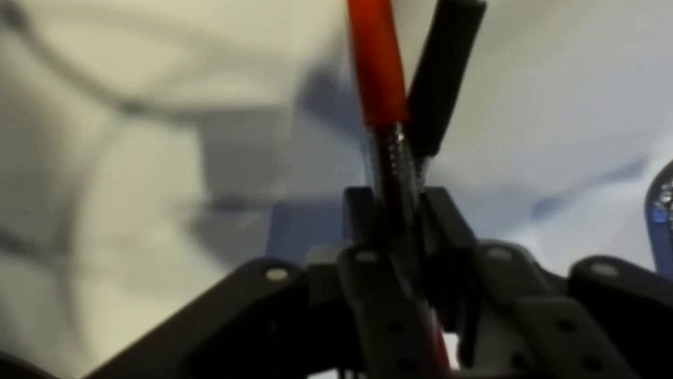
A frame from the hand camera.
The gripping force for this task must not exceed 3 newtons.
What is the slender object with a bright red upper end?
A red pen
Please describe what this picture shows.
The picture shows a dark mechanical gripper at a slender red object and a slender black object that look like pens, above a pale, shadowed surface.
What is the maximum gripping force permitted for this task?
The maximum permitted gripping force is 3 newtons.
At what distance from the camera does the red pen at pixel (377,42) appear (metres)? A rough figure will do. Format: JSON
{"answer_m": 0.14}
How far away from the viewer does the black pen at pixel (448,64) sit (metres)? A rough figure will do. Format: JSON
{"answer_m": 0.15}
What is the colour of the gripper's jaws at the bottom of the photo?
The gripper's jaws are black.
